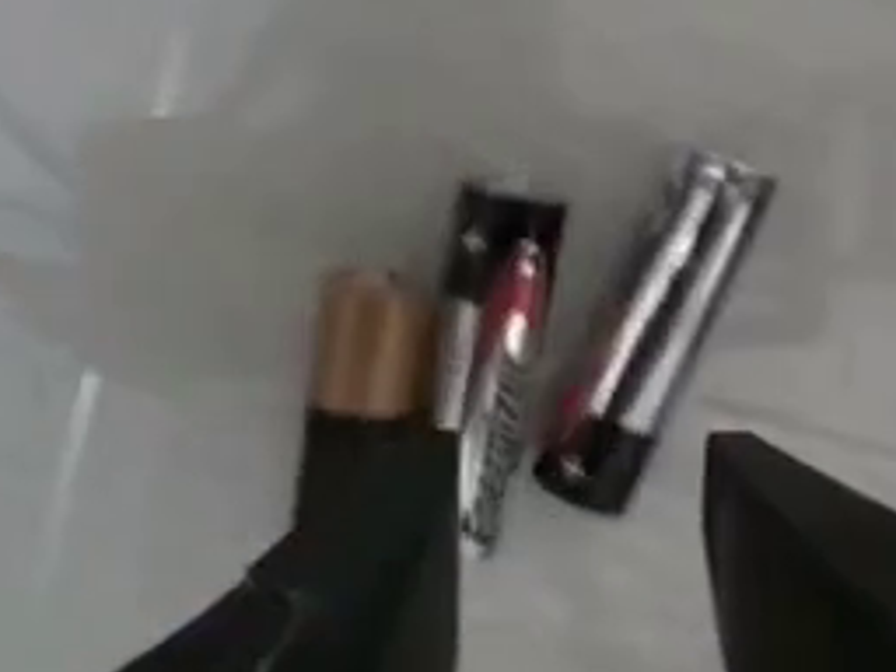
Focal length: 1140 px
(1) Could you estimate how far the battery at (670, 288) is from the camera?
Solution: About 148 mm
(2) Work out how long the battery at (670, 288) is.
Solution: About 50 mm
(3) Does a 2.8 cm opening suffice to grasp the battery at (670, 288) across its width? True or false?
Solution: True
